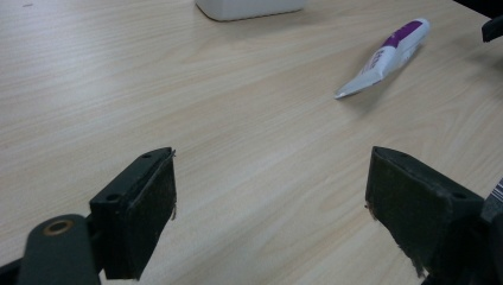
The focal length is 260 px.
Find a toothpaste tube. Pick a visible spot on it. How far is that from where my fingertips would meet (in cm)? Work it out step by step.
Where the fingertips would meet: at (274, 157), depth ≈ 11.2 cm
Toothpaste tube: at (392, 56), depth ≈ 24.1 cm
Forward = object depth - fingertip depth = 24.1 - 11.2 = 12.9 cm
Right of the fingertips ≈ 12.3 cm
Down from the fingertips ≈ -8.7 cm
Straight-line distance = sqrt(forward^2 + right^2 + down^2) = sqrt(12.9^2 + 12.3^2 + (-8.7)^2) = 19.8 cm
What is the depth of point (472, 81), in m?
0.304
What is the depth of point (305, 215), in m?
0.163
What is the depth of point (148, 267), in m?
0.132
